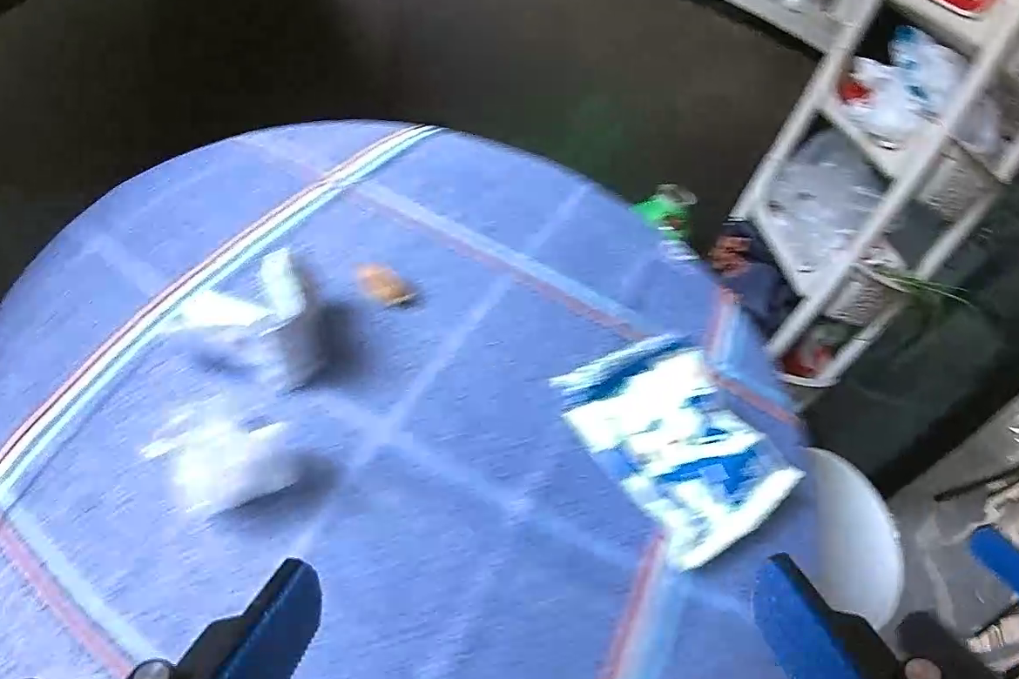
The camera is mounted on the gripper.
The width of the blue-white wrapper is 2.9 inches.
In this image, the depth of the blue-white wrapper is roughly 11.2 inches.
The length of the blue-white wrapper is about 4.8 inches.
